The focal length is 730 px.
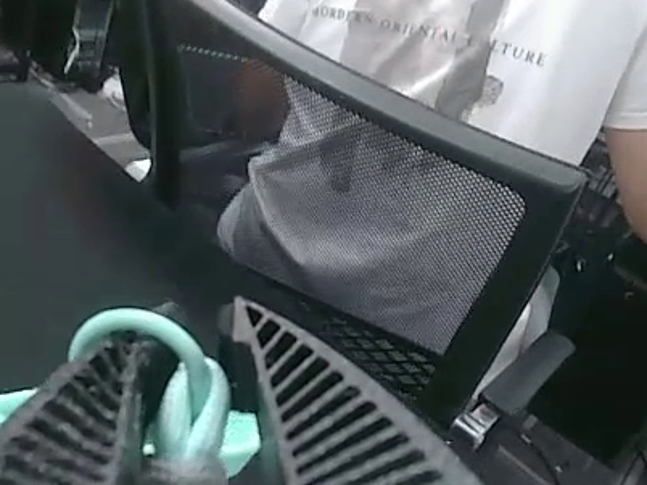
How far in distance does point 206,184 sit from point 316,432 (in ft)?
2.183

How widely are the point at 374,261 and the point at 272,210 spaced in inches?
4.49

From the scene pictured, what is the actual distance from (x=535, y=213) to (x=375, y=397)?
17.92 inches

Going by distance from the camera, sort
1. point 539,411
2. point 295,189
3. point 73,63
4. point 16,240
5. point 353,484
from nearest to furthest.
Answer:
point 353,484, point 16,240, point 295,189, point 539,411, point 73,63

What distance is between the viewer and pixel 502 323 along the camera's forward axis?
2.014ft

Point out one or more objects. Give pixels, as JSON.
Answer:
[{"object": "mesh-backed chair", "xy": [409, 210]}]

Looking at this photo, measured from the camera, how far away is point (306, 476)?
0.304 ft

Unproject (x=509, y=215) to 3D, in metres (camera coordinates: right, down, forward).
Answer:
(0.140, -0.021, 0.564)

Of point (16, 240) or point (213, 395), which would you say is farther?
point (16, 240)

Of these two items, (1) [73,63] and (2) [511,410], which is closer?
(2) [511,410]

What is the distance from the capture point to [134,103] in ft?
2.536

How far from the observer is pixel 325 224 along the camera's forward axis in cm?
66.6

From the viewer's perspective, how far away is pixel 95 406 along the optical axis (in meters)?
0.099

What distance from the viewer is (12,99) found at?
70.3 cm

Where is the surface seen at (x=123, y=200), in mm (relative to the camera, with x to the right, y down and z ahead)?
(-173, -36, 619)

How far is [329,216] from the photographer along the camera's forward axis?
662 millimetres

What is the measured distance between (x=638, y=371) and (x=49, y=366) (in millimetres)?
1256

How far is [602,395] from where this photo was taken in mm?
1463
